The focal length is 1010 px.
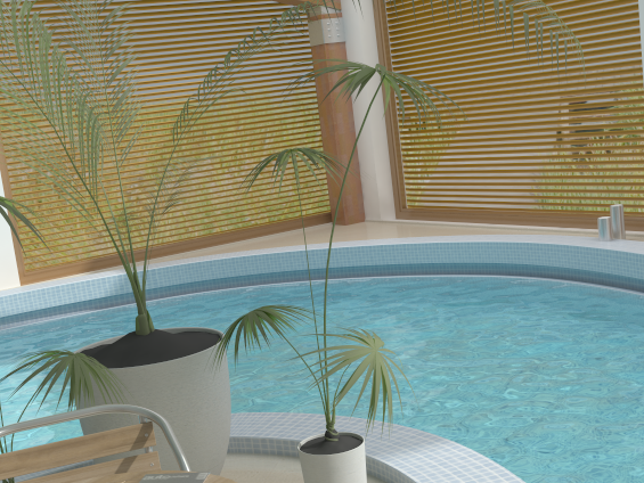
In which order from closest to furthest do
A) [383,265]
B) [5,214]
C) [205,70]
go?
[5,214], [383,265], [205,70]

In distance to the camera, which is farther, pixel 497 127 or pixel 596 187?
pixel 596 187

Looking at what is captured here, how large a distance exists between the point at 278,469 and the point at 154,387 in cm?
81

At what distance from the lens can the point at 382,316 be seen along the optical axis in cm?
836

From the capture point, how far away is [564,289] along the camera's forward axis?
8.53 m

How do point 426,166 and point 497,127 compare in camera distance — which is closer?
point 497,127

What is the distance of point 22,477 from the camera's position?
174 inches

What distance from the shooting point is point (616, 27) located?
31.5ft

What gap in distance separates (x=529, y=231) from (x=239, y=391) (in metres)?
4.55

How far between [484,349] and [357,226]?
17.9 ft

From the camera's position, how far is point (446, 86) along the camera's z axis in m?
11.6

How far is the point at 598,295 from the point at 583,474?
3753 millimetres

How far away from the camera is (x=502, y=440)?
5.16 metres

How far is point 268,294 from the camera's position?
9.94 m

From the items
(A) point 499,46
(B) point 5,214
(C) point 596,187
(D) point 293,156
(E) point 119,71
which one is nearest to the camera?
(B) point 5,214

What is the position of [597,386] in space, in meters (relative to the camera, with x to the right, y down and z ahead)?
(1.58, 0.84, 5.85)

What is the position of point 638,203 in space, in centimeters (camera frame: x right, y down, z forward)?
(496, -59, 1612)

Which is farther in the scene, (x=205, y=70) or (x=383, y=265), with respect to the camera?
(x=205, y=70)

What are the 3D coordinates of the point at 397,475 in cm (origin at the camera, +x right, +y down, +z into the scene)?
(30, 93, 401)

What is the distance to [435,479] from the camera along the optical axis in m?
3.87

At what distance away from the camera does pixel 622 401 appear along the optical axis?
218 inches

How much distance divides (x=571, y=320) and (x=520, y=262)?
1.78 meters

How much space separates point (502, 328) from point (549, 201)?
32.3 feet
